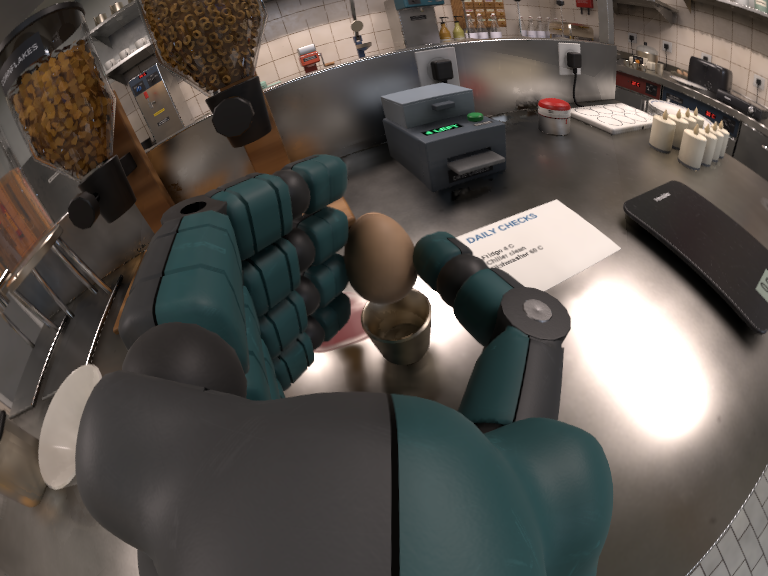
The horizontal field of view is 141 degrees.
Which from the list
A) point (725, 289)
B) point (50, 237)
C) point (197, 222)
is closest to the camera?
point (197, 222)

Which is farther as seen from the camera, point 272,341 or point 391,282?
point 391,282

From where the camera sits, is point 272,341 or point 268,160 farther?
point 268,160

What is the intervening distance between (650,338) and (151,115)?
2.304 meters

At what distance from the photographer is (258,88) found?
0.965ft

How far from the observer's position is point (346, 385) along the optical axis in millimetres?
225

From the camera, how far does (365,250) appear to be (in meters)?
0.157

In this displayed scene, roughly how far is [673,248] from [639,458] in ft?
0.697

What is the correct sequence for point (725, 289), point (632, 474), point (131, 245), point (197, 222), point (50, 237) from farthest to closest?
point (131, 245) → point (50, 237) → point (725, 289) → point (632, 474) → point (197, 222)

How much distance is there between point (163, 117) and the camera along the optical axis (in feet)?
4.554

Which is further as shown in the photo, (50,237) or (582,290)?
(50,237)

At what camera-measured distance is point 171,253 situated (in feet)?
0.210

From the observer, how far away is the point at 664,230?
0.231m

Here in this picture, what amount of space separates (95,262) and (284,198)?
2.213 ft

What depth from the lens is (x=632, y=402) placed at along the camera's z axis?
15.9 centimetres

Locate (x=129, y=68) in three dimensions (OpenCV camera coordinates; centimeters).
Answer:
(-175.6, -151.4, 124.7)

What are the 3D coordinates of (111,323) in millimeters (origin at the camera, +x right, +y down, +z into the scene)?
(-434, 57, 361)

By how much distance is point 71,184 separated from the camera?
1.494 meters

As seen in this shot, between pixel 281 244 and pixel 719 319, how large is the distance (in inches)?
14.12

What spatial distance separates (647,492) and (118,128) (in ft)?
2.339

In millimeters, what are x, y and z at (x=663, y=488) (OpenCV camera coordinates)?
(178, 128, 111)

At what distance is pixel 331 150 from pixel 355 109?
8.7cm

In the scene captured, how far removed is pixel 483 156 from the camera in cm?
35.8
